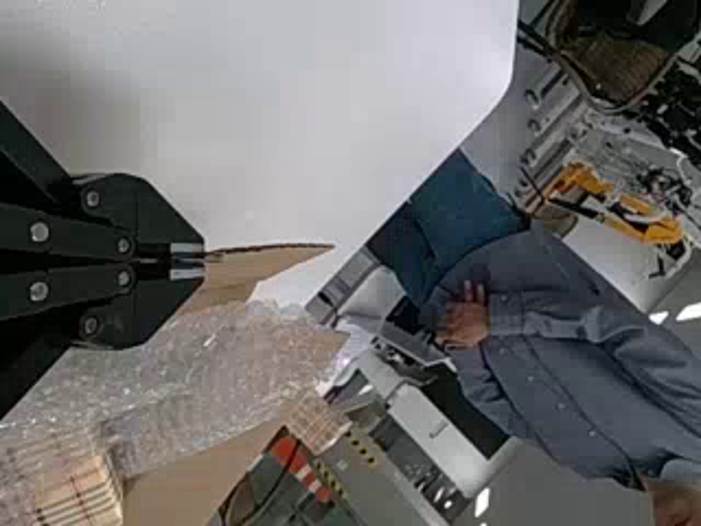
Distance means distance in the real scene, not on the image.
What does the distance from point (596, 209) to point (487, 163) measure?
2.756 metres

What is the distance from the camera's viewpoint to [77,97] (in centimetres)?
24.9

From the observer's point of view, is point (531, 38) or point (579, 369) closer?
point (579, 369)

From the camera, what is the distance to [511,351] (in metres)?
1.018

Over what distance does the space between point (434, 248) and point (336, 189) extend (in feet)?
2.182

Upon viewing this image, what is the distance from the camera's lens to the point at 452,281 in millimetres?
1058

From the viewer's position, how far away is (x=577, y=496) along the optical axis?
487.9cm

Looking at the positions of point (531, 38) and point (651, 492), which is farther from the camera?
point (531, 38)

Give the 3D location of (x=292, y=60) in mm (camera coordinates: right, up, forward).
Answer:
(-39, 138, 325)

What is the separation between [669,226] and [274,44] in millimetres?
6395

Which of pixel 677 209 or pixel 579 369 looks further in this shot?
pixel 677 209

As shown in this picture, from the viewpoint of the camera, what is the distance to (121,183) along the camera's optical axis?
0.142 meters

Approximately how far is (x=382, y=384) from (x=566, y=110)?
3.388 m

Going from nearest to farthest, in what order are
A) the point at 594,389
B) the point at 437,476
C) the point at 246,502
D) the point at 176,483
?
the point at 176,483 < the point at 594,389 < the point at 246,502 < the point at 437,476

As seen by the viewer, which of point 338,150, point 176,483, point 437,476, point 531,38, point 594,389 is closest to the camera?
point 176,483

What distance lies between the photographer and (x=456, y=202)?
1061 millimetres

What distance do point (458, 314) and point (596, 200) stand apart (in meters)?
5.785

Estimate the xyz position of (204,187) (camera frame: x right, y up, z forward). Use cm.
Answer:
(-10.4, 5.4, 35.1)

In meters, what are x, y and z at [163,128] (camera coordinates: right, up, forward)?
(-0.112, 0.081, 0.295)

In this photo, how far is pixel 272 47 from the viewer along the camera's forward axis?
30.7cm

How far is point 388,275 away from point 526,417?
1.566 feet

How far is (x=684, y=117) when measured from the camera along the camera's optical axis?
8.020ft

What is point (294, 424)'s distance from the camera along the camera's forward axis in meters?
1.318
